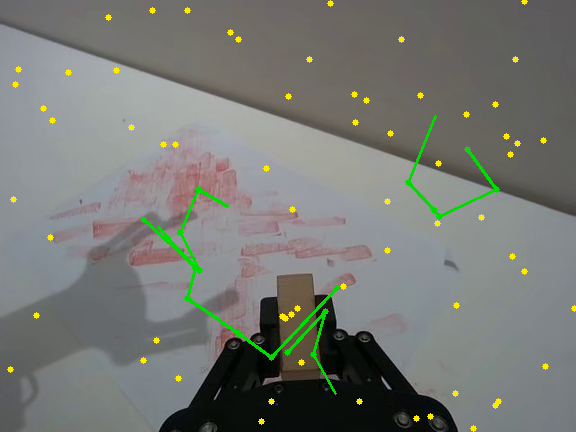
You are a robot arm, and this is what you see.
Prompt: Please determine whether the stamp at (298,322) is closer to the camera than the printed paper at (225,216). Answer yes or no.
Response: Yes

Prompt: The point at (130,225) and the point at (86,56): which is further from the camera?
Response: I think the point at (86,56).

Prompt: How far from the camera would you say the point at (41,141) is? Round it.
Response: 36 cm, roughly.

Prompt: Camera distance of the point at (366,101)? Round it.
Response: Looks like 32 cm.

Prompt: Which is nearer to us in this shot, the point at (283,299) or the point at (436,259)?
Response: The point at (283,299) is closer.

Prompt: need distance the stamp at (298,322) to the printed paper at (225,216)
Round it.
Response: Looks like 15 cm.

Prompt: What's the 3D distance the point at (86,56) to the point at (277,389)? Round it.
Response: The distance is about 54 cm.

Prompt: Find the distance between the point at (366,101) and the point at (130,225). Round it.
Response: Roughly 23 cm in a straight line.

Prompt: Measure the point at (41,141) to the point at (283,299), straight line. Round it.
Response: It's about 34 cm.

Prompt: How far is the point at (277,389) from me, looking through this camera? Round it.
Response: It's 11 cm away.

